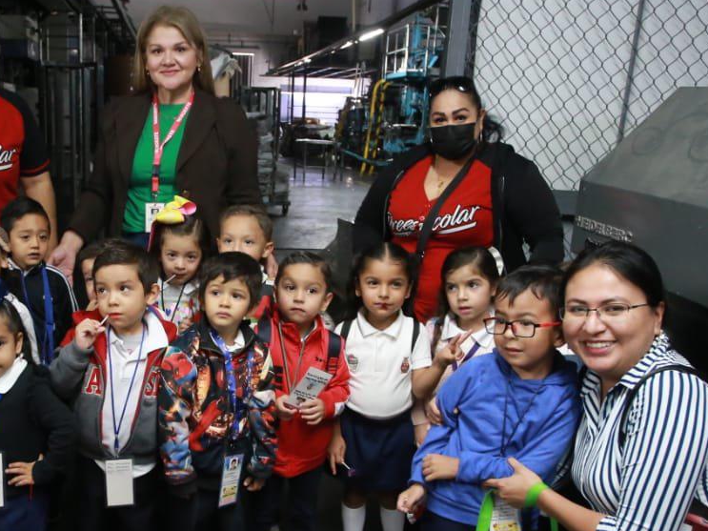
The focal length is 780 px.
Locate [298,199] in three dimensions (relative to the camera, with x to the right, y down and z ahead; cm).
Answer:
(-93, -104, 1277)

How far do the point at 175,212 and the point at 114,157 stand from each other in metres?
0.50

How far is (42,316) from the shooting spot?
2594 millimetres

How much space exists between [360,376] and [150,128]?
45.6 inches

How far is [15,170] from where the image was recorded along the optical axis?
114 inches

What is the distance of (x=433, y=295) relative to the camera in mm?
2832

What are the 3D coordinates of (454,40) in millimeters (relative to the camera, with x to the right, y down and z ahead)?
(420, -993, 3730)

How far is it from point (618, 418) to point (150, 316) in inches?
51.7

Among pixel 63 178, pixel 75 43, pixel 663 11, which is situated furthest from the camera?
pixel 75 43

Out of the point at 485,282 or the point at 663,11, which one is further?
the point at 663,11

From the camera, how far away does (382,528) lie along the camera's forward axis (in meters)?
3.04

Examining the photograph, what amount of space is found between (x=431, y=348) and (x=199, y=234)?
2.80 feet

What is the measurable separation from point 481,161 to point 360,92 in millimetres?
16983

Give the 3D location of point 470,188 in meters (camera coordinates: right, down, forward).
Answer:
(0.38, -0.26, 2.85)

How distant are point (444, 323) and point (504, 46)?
176 centimetres

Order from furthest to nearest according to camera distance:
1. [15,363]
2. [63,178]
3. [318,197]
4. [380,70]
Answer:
1. [380,70]
2. [318,197]
3. [63,178]
4. [15,363]

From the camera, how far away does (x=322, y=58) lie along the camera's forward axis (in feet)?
61.2

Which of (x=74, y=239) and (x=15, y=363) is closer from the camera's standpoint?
(x=15, y=363)

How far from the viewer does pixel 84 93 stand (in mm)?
8112

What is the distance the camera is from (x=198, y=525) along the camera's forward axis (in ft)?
7.69

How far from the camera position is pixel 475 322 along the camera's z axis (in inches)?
102

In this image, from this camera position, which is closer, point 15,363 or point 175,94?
point 15,363

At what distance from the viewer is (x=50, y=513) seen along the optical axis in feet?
9.40
